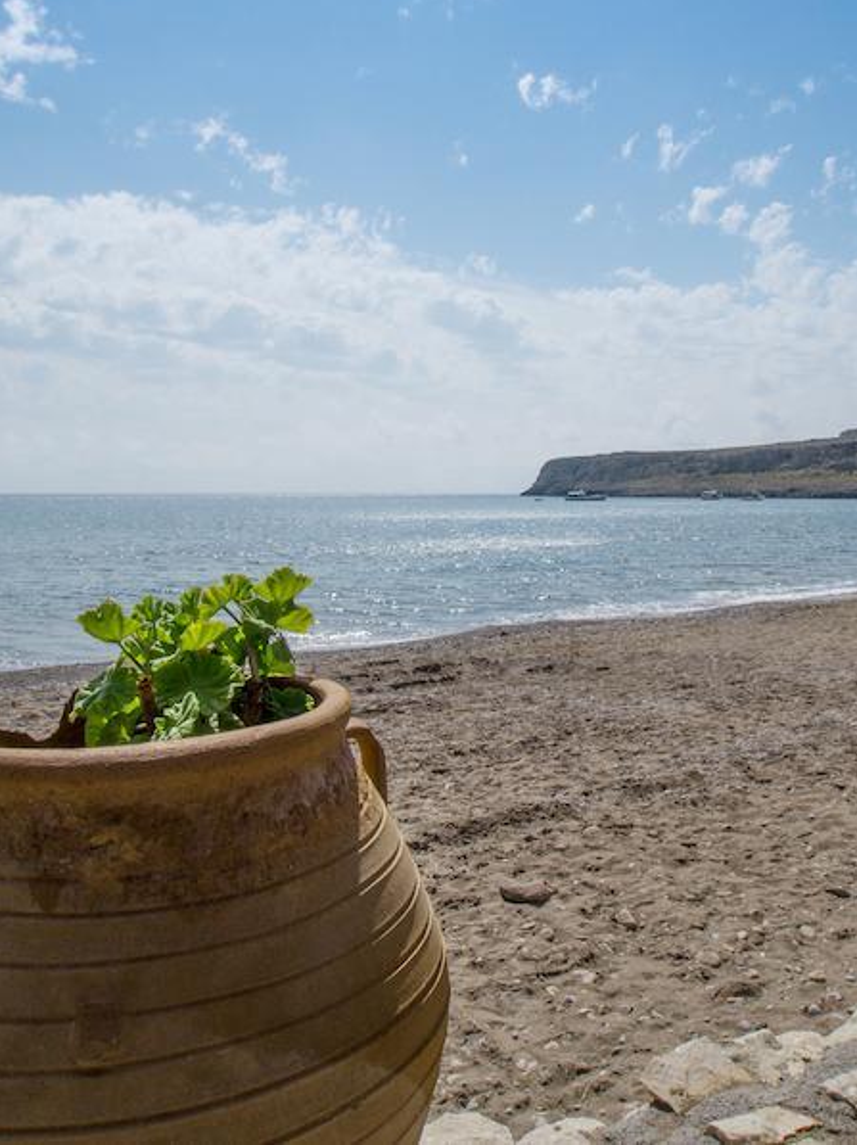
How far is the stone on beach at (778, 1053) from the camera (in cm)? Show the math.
Endpoints: (729, 1046), (827, 1046)
True size ≈ 29.5 cm
Size in pixels = 827 - 729 = 98 px
Focal length ≈ 930 px
Depth = focal length * true size / size in pixels = 930 * 29.5 / 98 = 279.9 cm
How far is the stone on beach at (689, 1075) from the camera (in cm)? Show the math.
Endpoints: (646, 1093), (736, 1053)
True size ≈ 28.6 cm
Size in pixels = sqrt((736 - 646)^2 + (1093 - 1053)^2) = 98 px
Depth = focal length * true size / size in pixels = 930 * 28.6 / 98 = 271.4 cm
